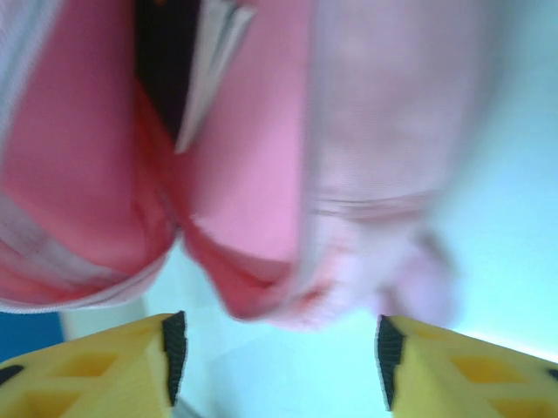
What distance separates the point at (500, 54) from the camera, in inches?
approximately 5.8 in

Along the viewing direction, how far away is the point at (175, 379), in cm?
approximately 8.8 cm

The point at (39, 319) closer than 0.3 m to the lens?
no

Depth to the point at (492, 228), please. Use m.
approximately 0.161 m

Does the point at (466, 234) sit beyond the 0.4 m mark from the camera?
no

